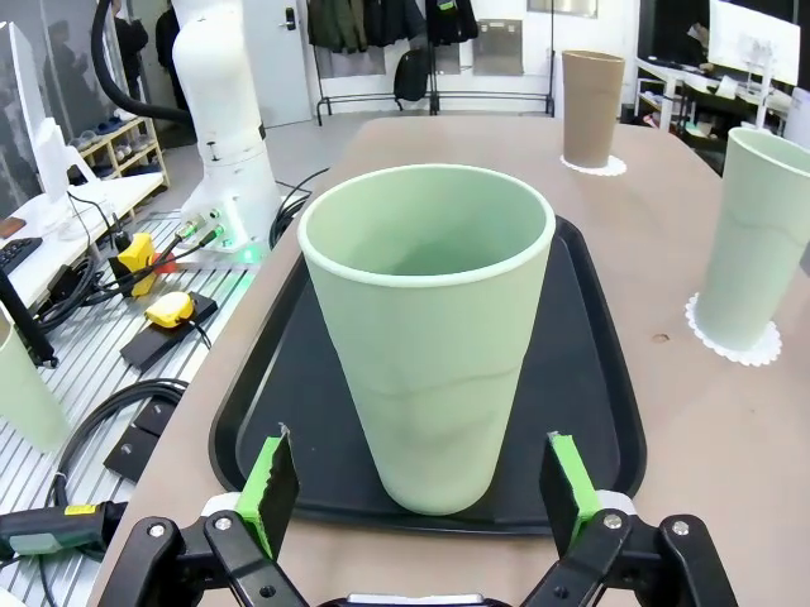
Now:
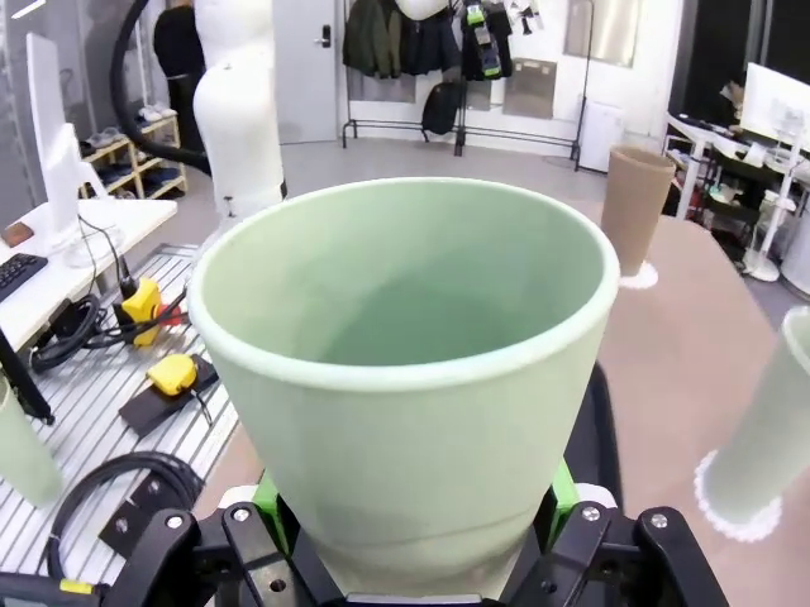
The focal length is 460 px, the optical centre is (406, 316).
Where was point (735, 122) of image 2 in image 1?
[705, 59]
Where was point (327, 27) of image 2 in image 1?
[290, 10]
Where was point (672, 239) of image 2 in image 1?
[635, 139]
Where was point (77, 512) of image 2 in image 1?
[84, 448]
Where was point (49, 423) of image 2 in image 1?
[53, 365]
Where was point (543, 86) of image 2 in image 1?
[511, 44]
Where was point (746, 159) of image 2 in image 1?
[718, 93]
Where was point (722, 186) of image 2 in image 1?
[698, 122]
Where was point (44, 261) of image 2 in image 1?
[39, 240]
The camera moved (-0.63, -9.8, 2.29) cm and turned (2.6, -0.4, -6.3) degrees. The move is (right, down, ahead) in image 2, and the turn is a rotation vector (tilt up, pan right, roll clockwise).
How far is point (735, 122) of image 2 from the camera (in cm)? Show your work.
In image 1: (705, 59)
Lens distortion: too large to triangulate
Depth ≈ 270.0 cm
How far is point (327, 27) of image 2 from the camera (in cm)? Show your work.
In image 1: (290, 10)
Lens distortion: too large to triangulate
Depth ≈ 329.5 cm
